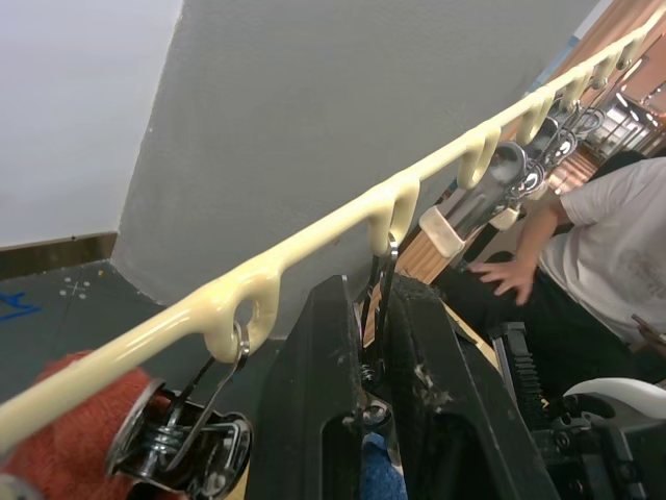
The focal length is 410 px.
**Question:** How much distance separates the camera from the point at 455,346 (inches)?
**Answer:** The camera is 3 inches from the point at 455,346.

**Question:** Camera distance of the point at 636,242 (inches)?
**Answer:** 35 inches.

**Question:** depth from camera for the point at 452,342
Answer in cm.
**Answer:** Around 7 centimeters.

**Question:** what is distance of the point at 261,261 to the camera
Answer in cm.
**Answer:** The depth is 8 centimeters.

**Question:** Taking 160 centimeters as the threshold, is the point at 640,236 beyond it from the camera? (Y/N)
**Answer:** N

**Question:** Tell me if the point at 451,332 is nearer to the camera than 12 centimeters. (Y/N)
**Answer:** Y

